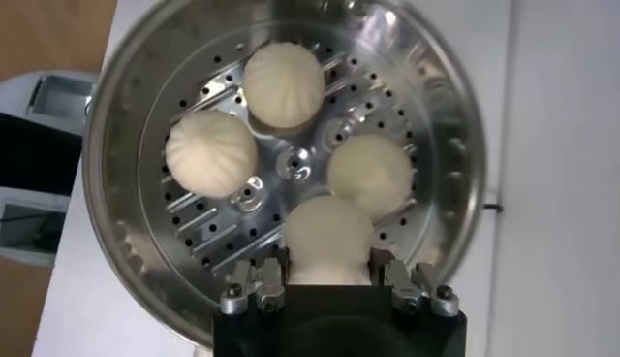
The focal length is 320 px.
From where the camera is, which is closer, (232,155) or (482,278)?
(232,155)

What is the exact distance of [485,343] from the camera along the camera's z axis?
442 millimetres

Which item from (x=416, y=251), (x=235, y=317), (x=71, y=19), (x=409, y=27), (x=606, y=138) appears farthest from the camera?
(x=71, y=19)

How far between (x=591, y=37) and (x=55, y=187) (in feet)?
3.689

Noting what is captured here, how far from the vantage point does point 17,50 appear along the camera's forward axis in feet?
3.912

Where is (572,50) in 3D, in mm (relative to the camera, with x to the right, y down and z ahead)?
(325, -162, 395)

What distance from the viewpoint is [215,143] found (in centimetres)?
24.7

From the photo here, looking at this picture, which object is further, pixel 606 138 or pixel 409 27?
pixel 606 138

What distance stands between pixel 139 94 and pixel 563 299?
480 mm

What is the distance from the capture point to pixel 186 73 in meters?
0.300

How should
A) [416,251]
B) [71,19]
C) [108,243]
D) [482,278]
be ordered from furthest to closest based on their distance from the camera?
1. [71,19]
2. [482,278]
3. [416,251]
4. [108,243]

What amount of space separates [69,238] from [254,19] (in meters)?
0.362

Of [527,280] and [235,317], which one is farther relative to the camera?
[527,280]

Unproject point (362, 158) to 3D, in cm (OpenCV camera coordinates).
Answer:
(4.1, -1.8, 26.3)

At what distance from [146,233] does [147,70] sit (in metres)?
0.141

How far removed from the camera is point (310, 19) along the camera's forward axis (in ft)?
1.008

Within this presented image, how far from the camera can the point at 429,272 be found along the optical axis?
17.1cm

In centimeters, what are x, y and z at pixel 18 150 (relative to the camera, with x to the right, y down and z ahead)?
(-66.3, -6.5, 70.7)

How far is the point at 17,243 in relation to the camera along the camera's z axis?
88.2 cm

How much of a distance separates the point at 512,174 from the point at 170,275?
0.469 meters

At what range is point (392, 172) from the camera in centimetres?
26.0

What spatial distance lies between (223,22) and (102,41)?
1.249 m

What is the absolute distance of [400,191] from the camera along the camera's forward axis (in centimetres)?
26.3
